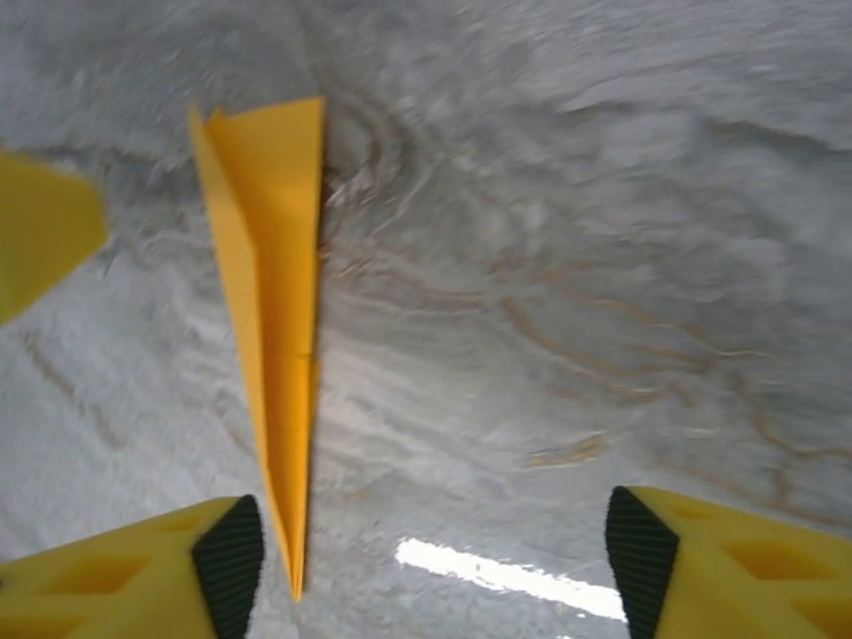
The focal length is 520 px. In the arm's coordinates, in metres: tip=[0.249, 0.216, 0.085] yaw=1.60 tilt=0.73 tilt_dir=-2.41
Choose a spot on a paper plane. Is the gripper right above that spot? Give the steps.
Paper plane: at (273, 360)
Spot straight below the gripper: (553, 455)
Gap right in the picture ≈ -0.108 m
Gap up in the picture ≈ 0.031 m
Picture right, in the arm's axes = (cos(yaw), sin(yaw)) = (cos(1.60), sin(1.60)) = (-0.029, 1.000)
Picture up, in the arm's axes = (-sin(yaw), cos(yaw)) = (-1.000, -0.029)
Move = gap right × picture right + gap up × picture up = -0.108 × (-0.029, 1.000) + 0.031 × (-1.000, -0.029) = (-0.028, -0.109) m
Target = tip + move = (0.249, 0.216) + (-0.028, -0.109) = (0.221, 0.107) m
Length of the move = √((-0.028)² + (-0.109)²) = 0.113 m
Lined up (within 0.02 m)? 0.113 ≥ 0.02, so no
